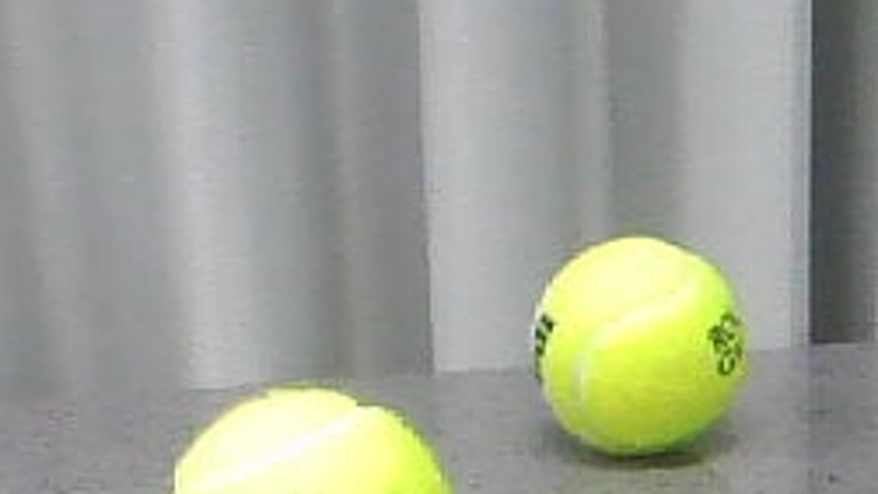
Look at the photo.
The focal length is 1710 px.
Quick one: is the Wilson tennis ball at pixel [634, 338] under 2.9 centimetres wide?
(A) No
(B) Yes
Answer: A
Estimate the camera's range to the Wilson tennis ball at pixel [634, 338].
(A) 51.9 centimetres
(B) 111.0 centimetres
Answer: A
